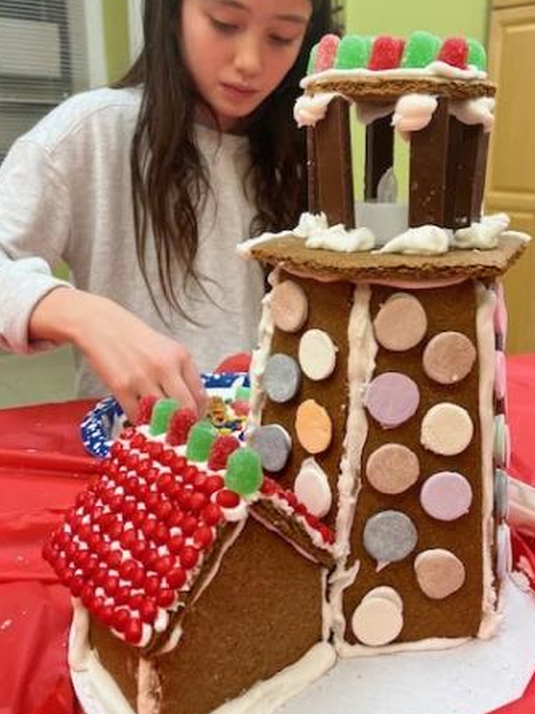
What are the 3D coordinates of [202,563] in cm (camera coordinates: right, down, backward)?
(-4, 13, -48)

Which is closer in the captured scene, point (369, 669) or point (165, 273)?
point (369, 669)

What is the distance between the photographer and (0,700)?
55 cm

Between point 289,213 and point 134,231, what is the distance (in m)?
0.24

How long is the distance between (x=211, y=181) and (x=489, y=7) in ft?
5.59

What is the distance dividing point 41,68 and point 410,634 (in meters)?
3.09

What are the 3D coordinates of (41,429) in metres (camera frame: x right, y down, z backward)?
(-0.28, 0.09, -0.95)

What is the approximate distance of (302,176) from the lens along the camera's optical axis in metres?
1.20

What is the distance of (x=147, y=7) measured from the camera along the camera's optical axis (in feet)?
3.38

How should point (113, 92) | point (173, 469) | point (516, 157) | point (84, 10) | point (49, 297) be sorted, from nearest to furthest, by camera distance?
1. point (173, 469)
2. point (49, 297)
3. point (113, 92)
4. point (516, 157)
5. point (84, 10)

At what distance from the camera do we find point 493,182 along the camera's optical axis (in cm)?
255

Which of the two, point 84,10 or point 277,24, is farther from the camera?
point 84,10

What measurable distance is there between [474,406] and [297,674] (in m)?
0.23

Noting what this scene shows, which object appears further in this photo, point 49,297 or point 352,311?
point 49,297

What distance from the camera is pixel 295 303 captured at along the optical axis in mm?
549

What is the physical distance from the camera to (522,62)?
238 centimetres

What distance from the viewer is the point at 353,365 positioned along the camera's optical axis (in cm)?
53

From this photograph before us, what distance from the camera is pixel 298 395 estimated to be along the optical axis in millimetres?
563

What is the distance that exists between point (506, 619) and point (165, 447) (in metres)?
0.31

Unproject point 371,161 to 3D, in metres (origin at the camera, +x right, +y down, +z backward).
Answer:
(0.09, -0.16, -0.64)

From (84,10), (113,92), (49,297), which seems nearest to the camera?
(49,297)

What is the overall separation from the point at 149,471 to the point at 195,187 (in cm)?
73

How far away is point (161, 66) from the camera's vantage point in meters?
1.03
